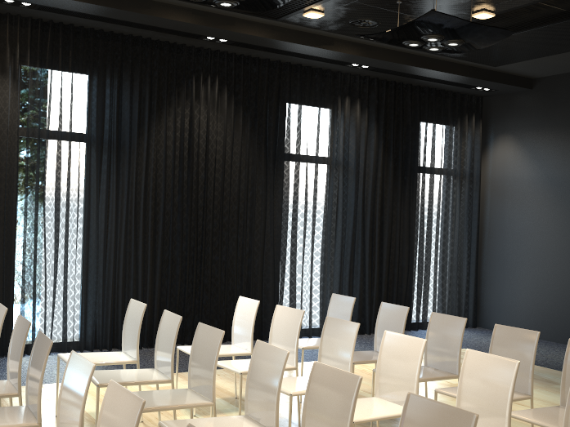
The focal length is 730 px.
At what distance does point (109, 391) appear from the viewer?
2.85m

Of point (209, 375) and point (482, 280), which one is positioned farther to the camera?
point (482, 280)

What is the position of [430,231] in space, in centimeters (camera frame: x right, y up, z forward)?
(207, -26, 1025)

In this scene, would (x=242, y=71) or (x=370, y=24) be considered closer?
(x=370, y=24)

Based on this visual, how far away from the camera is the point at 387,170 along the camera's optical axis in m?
9.93

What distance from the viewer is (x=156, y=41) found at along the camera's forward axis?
26.8 ft

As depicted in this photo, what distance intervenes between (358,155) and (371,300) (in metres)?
1.94

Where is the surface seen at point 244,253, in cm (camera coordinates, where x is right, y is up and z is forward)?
(-48, -48, 871)

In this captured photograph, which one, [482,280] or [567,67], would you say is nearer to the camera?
[567,67]

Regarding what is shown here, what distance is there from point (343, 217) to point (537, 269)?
2.93 m

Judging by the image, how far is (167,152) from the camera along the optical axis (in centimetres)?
835

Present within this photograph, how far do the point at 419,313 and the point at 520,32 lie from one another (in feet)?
13.6

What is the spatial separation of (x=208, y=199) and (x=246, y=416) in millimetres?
4894

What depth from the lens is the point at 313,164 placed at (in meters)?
9.27

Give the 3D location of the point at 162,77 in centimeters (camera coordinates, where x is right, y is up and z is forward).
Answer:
(-138, 153, 826)

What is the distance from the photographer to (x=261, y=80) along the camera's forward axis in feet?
29.2

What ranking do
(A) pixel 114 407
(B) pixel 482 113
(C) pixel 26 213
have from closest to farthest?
(A) pixel 114 407 < (C) pixel 26 213 < (B) pixel 482 113

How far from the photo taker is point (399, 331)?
227 inches

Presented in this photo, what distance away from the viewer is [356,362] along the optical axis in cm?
547

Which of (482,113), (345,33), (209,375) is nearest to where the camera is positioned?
(209,375)

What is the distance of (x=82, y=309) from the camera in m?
7.73

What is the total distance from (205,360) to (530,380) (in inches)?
82.1

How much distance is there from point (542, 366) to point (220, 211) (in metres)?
4.07
